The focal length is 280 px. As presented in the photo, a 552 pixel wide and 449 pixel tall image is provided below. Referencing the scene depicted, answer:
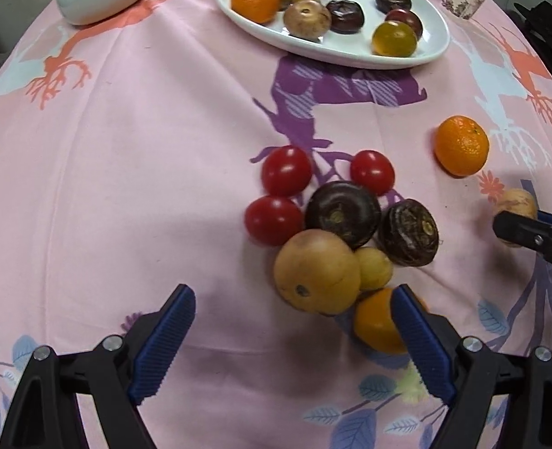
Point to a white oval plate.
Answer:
(428,49)

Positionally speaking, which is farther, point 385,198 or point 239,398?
point 385,198

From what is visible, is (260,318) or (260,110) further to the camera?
(260,110)

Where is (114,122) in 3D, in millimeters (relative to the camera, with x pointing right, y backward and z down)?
(-128, -181, -77)

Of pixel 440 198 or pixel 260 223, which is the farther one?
pixel 440 198

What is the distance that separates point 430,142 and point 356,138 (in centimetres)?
6.6

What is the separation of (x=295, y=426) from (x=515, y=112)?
373 millimetres

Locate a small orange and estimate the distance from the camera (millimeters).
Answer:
(376, 324), 130 millimeters

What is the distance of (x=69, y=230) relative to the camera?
15.6cm

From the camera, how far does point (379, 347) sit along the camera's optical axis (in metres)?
0.131

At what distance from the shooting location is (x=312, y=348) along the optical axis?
0.149 m

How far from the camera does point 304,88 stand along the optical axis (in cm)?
19.8

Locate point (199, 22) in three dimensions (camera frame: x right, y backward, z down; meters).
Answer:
(-0.081, -0.218, -0.201)

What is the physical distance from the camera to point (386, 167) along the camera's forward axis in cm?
15.8

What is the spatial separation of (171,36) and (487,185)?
317mm

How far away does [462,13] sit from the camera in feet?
0.812

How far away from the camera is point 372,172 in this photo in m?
0.158

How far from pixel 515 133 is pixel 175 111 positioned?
33.5 centimetres

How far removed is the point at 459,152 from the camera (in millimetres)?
163
